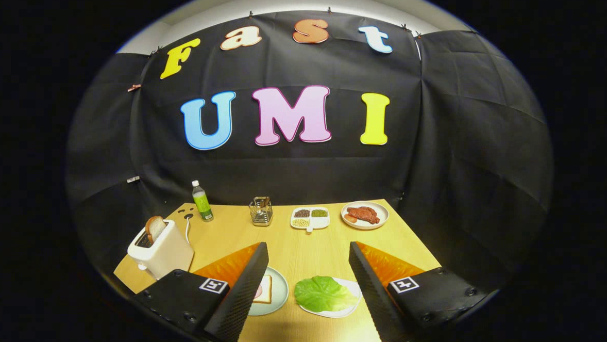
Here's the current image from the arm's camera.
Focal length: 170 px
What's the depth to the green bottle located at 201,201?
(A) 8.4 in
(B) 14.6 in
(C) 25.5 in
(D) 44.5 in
(C)
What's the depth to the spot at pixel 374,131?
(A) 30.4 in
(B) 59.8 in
(A)
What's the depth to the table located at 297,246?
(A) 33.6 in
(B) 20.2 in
(B)
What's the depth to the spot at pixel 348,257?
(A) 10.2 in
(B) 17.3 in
(B)
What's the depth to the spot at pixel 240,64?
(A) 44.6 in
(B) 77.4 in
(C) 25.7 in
(C)
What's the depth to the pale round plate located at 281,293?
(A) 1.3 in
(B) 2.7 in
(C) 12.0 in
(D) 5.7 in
(C)
